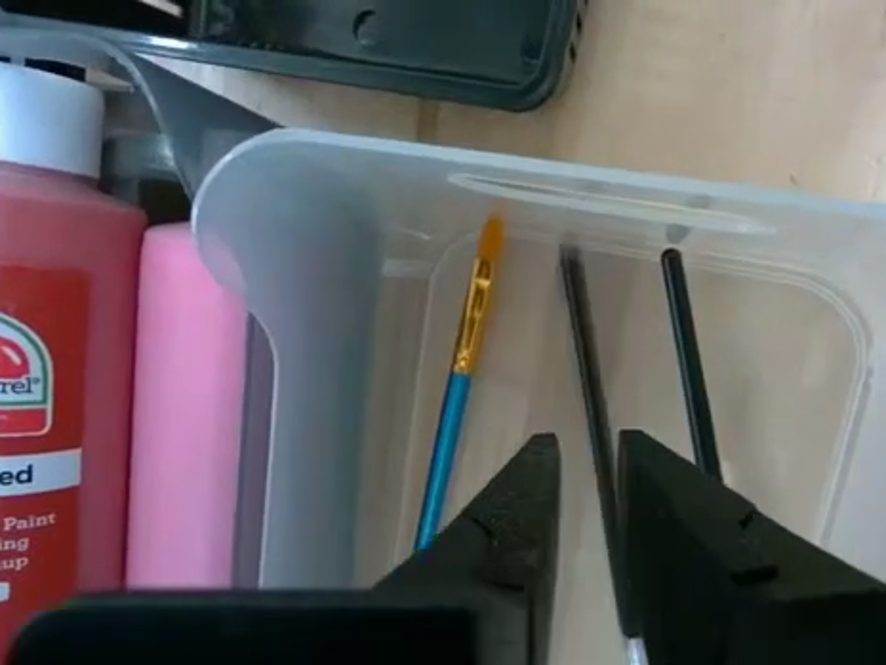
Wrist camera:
### If the red paint bottle at pixel [0, 383] tows the pink bottle at pixel [191, 420] behind it, which way is the pair heading in the image, left or right?
left

### When the red paint bottle at pixel [0, 383] is spotted before the blue brush at pixel [458, 408] during a straight side-to-side glance across the photo, toward which side, right or left, is the glance moving?
right

### Project the centers of the pink bottle at pixel [191, 420] and the thin black brush at pixel [583, 349] onto the image's horizontal axis. Which end of the resulting interval, right or left, comes from the thin black brush at pixel [583, 349]?
right

